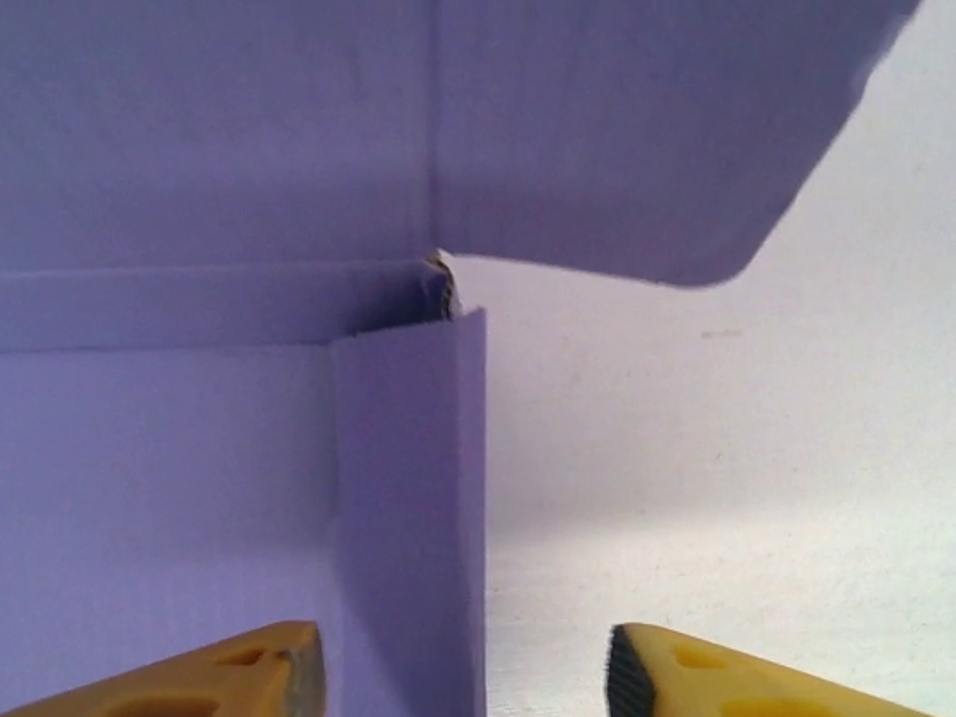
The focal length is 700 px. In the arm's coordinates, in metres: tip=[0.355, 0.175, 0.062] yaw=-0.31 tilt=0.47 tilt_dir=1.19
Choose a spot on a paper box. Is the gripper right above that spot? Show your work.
Paper box: pixel (188, 392)
Going straight down, the gripper lands at: (463, 581)
Offset right in the image ≈ -0.055 m
Offset up in the image ≈ 0.038 m
Image right, in the arm's axes = (cos(yaw), sin(yaw)) = (cos(-0.31), sin(-0.31)) = (0.952, -0.305)
Image up, in the arm's axes = (-sin(yaw), cos(yaw)) = (0.305, 0.952)
Move = offset right · image right + offset up · image up = -0.055 · (0.952, -0.305) + 0.038 · (0.305, 0.952) = (-0.041, 0.053) m
New position = tip + move = (0.355, 0.175) + (-0.041, 0.053) = (0.314, 0.228) m
Length of the move = √((-0.041)² + 0.053²) = 0.067 m
Lined up (within 0.02 m)? 0.067 ≥ 0.02, so no
